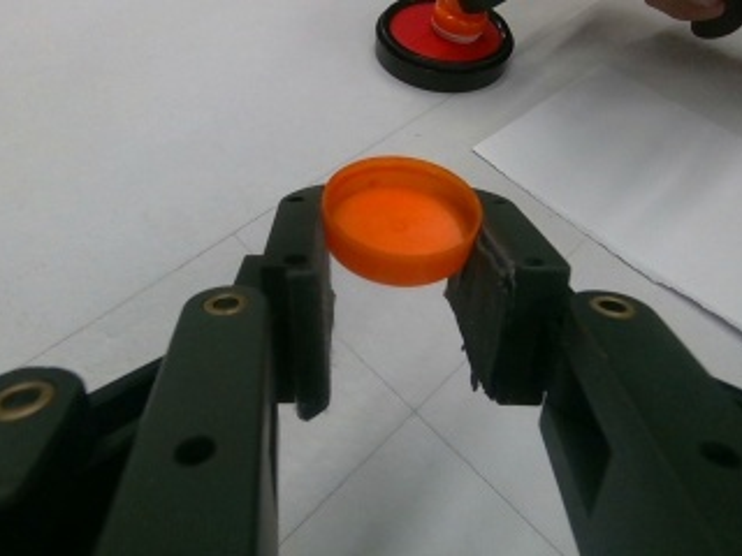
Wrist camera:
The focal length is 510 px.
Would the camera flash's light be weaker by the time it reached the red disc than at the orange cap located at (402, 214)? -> yes
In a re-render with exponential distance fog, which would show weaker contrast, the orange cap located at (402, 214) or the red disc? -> the red disc
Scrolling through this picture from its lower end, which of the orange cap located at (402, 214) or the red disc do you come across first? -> the orange cap
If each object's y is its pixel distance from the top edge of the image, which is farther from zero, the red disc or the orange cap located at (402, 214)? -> the orange cap
